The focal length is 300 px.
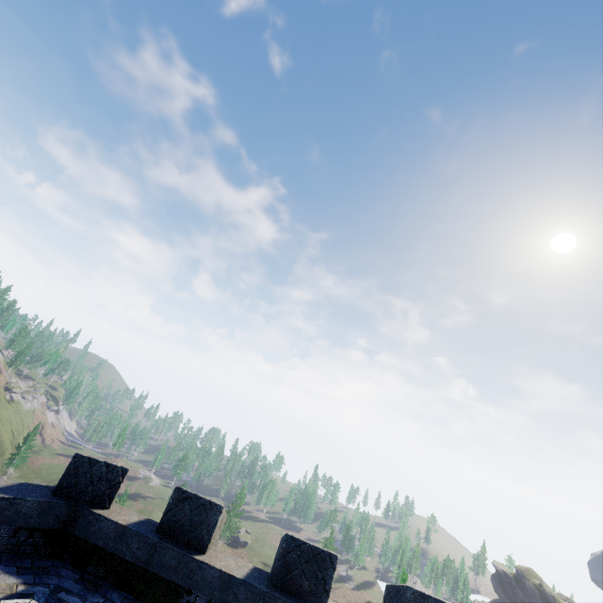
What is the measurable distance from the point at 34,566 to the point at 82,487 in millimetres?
1489

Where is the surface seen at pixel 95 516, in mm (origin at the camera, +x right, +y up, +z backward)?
(-4881, -5104, -7148)

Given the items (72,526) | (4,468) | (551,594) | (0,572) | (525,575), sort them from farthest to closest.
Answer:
(525,575), (551,594), (4,468), (72,526), (0,572)

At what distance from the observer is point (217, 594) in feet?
21.7

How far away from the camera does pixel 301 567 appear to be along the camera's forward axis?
7070mm

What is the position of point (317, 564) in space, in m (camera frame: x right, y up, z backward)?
(0.39, -6.20, -7.09)

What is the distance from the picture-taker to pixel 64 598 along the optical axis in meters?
5.88

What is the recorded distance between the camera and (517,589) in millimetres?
73250

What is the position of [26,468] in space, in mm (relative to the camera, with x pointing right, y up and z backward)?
(-68947, -41983, -75688)

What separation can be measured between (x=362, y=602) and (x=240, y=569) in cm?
9805

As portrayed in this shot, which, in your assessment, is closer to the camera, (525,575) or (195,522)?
(195,522)

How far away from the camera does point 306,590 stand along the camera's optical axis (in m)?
6.91

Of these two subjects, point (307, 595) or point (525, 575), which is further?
point (525, 575)

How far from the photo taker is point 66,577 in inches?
253

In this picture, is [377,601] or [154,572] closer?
[154,572]

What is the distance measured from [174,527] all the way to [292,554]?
2925mm

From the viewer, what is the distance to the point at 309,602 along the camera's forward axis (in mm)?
6828

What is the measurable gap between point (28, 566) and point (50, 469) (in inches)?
4047

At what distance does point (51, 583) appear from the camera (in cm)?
608

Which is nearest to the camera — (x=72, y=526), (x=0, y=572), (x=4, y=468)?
(x=0, y=572)

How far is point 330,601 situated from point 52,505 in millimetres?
6898

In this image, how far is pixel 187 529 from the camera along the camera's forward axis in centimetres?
732

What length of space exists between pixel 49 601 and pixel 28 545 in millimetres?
1607
